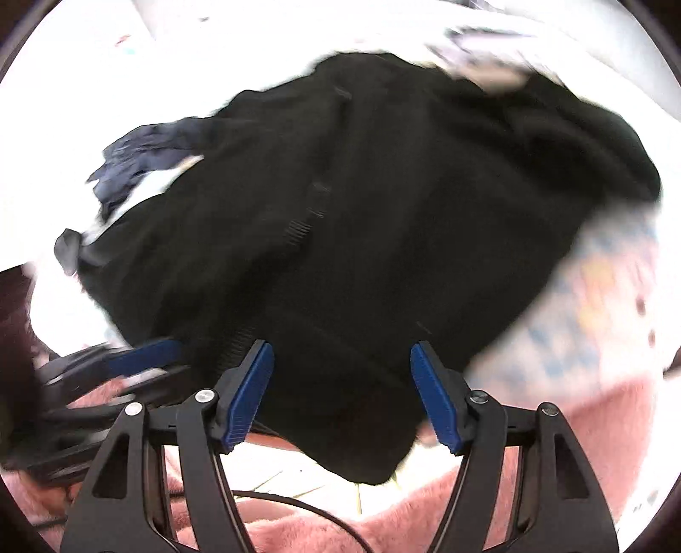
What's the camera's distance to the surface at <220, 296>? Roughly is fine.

~16 centimeters

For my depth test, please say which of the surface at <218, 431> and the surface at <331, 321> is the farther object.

the surface at <331, 321>

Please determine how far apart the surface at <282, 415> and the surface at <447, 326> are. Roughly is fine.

~11 centimeters

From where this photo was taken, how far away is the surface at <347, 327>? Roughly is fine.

~14 centimeters

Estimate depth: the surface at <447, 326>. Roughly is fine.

~13 centimeters

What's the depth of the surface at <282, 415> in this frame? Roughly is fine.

~14 centimeters

